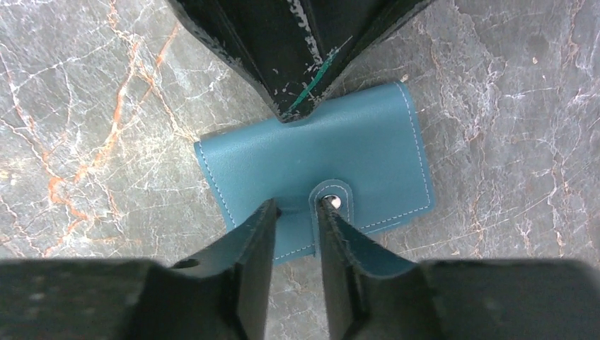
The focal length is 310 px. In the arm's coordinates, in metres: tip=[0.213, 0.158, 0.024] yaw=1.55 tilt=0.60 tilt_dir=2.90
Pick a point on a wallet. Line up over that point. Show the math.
Wallet: at (344, 155)
Spot straight below the gripper: (295, 204)
Error right in the picture ~ 0.024 m
Error up in the picture ~ 0.025 m
Picture right, in the arm's axes = (cos(yaw), sin(yaw)) = (cos(1.55), sin(1.55)) = (0.021, 1.000)
Picture up, in the arm's axes = (-sin(yaw), cos(yaw)) = (-1.000, 0.021)
Move = error right * picture right + error up * picture up = 0.024 * (0.021, 1.000) + 0.025 * (-1.000, 0.021) = (-0.024, 0.025) m
Goal = tip + move = (0.213, 0.158) + (-0.024, 0.025) = (0.189, 0.183) m
Distance to move = sqrt((-0.024)**2 + 0.025**2) = 0.035 m
Lined up to begin with (within 0.02 m)? 0.035 >= 0.02, so no
